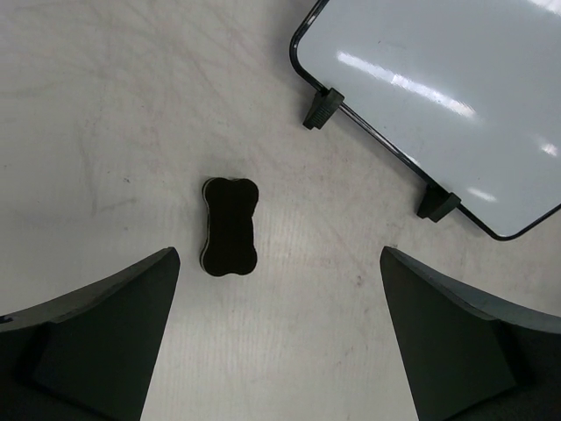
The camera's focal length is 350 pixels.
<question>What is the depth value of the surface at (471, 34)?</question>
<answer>24.0 cm</answer>
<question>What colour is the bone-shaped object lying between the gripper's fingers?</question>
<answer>The bone-shaped object is black.</answer>
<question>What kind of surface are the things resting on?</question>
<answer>A pale, scuffed flat surface</answer>
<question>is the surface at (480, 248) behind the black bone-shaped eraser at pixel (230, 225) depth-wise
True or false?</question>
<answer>True</answer>
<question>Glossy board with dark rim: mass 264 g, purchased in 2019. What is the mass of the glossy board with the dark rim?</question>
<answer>The glossy board has a mass of 264 g.</answer>
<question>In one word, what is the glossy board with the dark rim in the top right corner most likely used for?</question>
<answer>Writing</answer>
